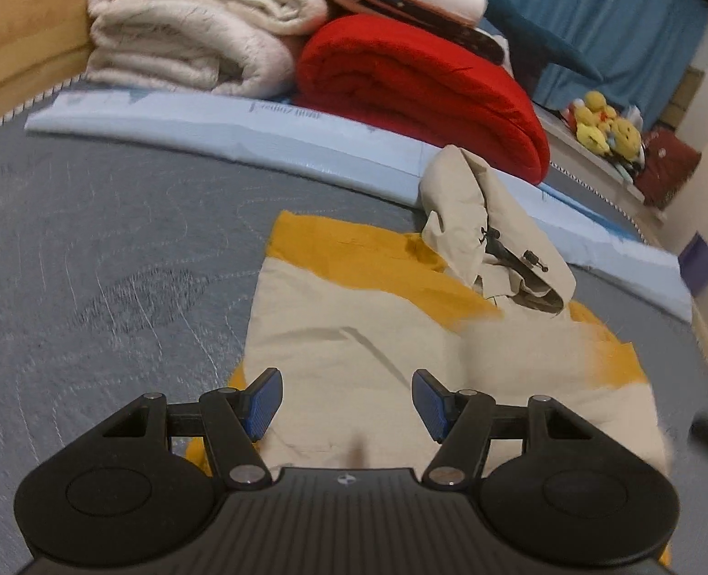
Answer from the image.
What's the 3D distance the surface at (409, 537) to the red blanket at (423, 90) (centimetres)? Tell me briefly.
About 66.4cm, straight-line.
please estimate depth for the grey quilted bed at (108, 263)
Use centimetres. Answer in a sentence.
I'd estimate 28.8cm.
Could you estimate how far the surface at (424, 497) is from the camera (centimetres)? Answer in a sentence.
That's 5.3cm.
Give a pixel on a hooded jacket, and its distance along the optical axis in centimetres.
(386, 336), 30.7cm
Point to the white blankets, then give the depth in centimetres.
(195, 39), 49.1cm
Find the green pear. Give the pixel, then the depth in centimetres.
The camera can't see the green pear from here.
